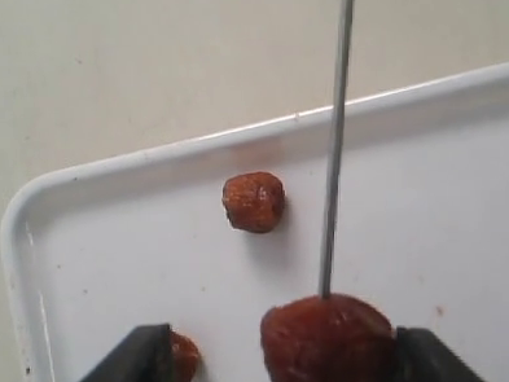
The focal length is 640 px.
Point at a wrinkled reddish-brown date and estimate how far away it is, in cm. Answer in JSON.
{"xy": [327, 347], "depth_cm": 11.1}
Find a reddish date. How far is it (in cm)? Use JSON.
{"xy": [185, 354], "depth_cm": 26.2}
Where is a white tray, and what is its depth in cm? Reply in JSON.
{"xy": [487, 232], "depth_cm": 25.4}
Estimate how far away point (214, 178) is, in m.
0.277
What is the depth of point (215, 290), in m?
0.276
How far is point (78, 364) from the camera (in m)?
0.289
